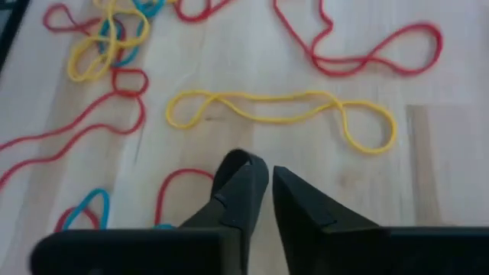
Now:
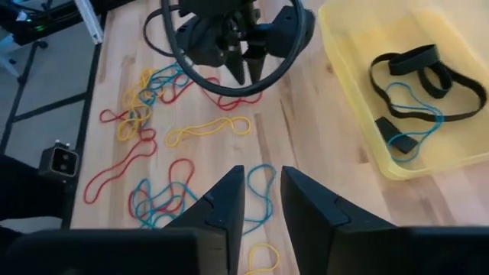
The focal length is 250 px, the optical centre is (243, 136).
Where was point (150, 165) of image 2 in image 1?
[123, 156]
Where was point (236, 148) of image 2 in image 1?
[343, 185]
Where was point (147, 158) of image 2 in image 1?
[119, 138]
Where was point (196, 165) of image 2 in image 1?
hidden
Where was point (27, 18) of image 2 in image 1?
out of view
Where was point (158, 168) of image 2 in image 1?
[138, 169]
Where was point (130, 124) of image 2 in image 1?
[99, 48]
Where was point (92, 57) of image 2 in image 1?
out of view
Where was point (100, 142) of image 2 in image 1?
[33, 71]
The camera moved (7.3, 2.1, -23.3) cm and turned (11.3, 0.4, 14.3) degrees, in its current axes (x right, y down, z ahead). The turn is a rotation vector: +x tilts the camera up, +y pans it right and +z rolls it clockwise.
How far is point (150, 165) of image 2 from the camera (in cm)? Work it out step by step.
Same point in image 1: (123, 156)
Lens distortion: small
Without the rotation = (123, 156) rotated by (-11.3, -0.4, -14.3) degrees = (130, 238)
Shift in y = 238 - 165 = 73 px
Pixels from centre = 238 - 136 = 102 px
Depth = (focal length * move down - pixels from centre * move ahead) / shift = (250 * 2.1 - 102 * (-23.3)) / 73 = (525 - (-2376.6)) / 73 = 2901.6 / 73 = 39.7 cm
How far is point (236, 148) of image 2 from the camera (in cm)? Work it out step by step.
Same point in image 1: (343, 185)
Lens distortion: small
Without the rotation = (343, 185) rotated by (-11.3, -0.4, -14.3) degrees = (362, 210)
Shift in x = 362 - 236 = 126 px
Pixels from centre = 362 - 243 = 119 px
Depth = (focal length * move right - pixels from centre * move ahead) / shift = (250 * 7.3 - 119 * (-23.3)) / 126 = (1825 - (-2772.7)) / 126 = 4597.7 / 126 = 36.5 cm
